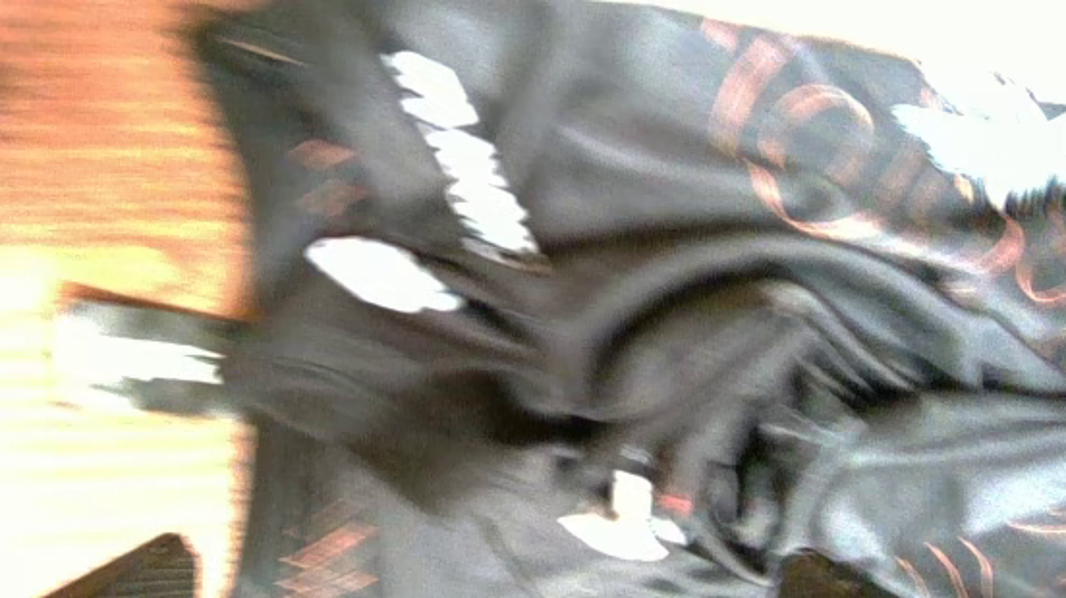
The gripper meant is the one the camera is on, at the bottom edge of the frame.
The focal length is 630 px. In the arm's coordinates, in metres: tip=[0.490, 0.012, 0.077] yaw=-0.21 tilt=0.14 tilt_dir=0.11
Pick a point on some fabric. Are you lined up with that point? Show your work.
Fabric: at (723, 298)
Spot straight below the gripper: (447, 350)
Error right in the image: about 0.076 m
Error up in the image: about 0.012 m
Image right, in the arm's axes = (cos(yaw), sin(yaw)) = (cos(-0.21), sin(-0.21)) = (0.978, -0.208)
Image up, in the arm's axes = (-sin(yaw), cos(yaw)) = (0.208, 0.978)
Move = error right * image right + error up * image up = 0.076 * (0.978, -0.208) + 0.012 * (0.208, 0.978) = (0.077, -0.004) m
New position = tip + move = (0.490, 0.012) + (0.077, -0.004) = (0.567, 0.008) m
Length of the move = sqrt(0.077^2 + (-0.004)^2) = 0.077 m
Lined up (within 0.02 m)? 0.077 >= 0.02, so no
